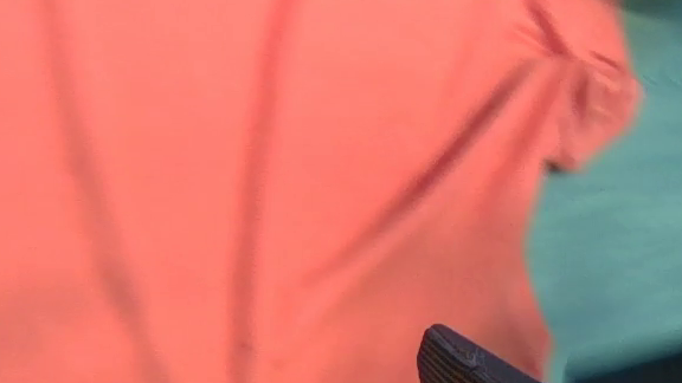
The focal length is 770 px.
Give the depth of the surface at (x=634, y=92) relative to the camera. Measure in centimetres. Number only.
57.2

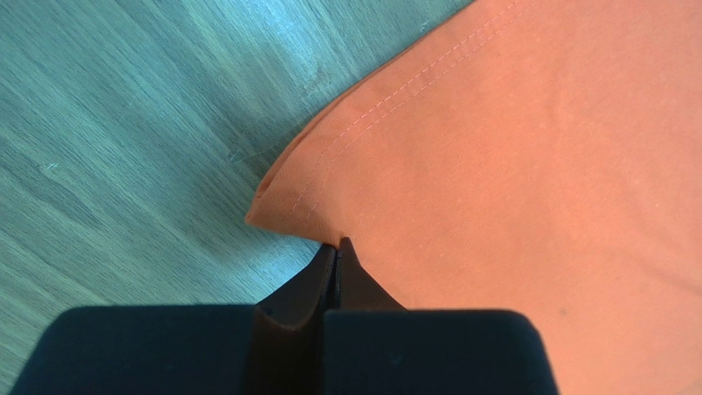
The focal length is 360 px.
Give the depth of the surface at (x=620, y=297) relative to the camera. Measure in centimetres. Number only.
22.5

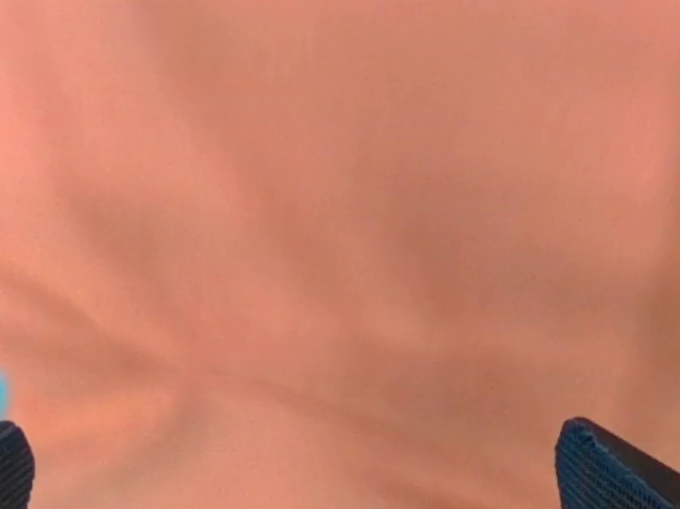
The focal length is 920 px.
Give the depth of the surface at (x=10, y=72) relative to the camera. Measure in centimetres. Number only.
23.7

